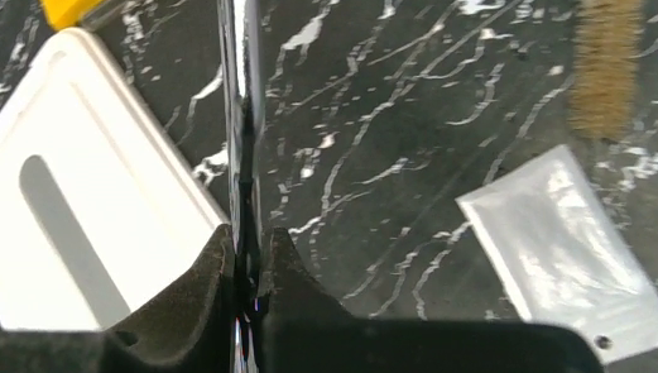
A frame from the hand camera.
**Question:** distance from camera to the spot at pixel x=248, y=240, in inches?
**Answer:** 5.0

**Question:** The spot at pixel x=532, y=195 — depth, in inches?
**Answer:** 10.8

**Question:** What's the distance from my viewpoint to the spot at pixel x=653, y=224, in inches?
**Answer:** 10.4

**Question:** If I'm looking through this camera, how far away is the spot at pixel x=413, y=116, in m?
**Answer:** 0.309

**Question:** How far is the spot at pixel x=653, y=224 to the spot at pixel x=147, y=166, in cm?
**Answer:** 29.6

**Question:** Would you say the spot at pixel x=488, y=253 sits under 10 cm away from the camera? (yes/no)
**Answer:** No.

